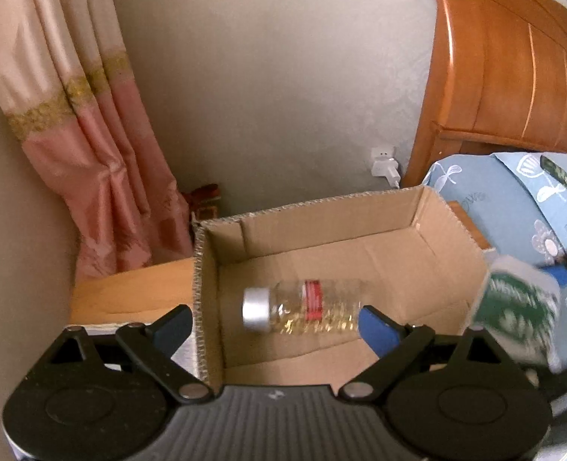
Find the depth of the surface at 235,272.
280 millimetres
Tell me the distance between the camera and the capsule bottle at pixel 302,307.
210 millimetres
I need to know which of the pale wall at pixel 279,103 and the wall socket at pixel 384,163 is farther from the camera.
The wall socket
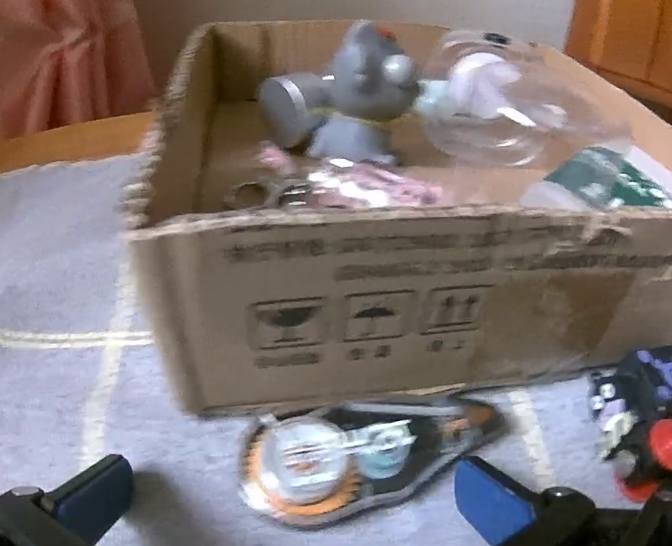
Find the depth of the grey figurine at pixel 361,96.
213 millimetres
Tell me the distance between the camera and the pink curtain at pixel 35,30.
434 millimetres
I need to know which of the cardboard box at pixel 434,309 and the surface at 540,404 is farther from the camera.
The surface at 540,404
